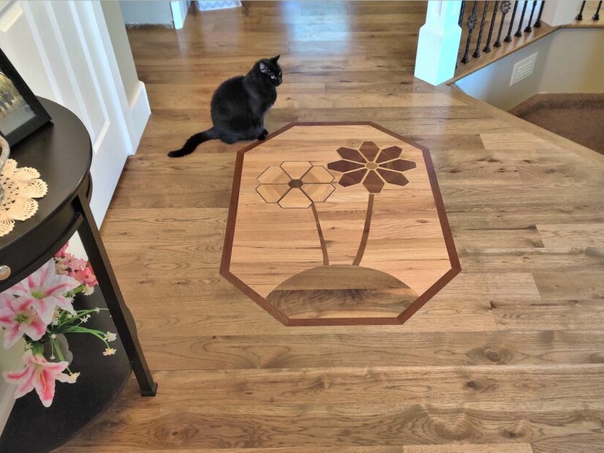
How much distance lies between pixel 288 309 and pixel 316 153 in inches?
36.4

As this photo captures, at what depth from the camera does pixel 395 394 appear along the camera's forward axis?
1.57 m

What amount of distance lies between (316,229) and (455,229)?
0.53 m

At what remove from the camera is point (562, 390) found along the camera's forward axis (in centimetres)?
156

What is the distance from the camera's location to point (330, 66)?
125 inches

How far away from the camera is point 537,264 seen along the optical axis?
1.93 m

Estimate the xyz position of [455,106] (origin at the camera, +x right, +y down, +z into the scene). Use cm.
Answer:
(78, -61, 278)

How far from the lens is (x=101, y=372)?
59.9 inches

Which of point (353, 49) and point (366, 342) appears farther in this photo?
point (353, 49)

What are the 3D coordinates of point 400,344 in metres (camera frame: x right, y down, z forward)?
(0.31, 0.37, 1.70)

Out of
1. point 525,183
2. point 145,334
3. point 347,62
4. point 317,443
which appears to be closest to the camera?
point 317,443

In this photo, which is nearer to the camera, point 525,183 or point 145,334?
point 145,334

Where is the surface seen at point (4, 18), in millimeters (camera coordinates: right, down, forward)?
(-798, -559, 1523)

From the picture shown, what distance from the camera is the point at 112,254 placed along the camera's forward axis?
6.69 ft

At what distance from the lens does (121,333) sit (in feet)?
4.64

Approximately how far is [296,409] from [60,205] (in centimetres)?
88

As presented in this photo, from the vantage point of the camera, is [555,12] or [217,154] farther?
[555,12]

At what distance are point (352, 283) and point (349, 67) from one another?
5.55ft

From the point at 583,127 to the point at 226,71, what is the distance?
2.32 metres

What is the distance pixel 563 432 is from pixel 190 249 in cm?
135

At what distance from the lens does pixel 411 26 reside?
3.57 m

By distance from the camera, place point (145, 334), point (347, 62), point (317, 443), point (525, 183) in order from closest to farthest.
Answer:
1. point (317, 443)
2. point (145, 334)
3. point (525, 183)
4. point (347, 62)

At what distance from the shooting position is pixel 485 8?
2973 mm
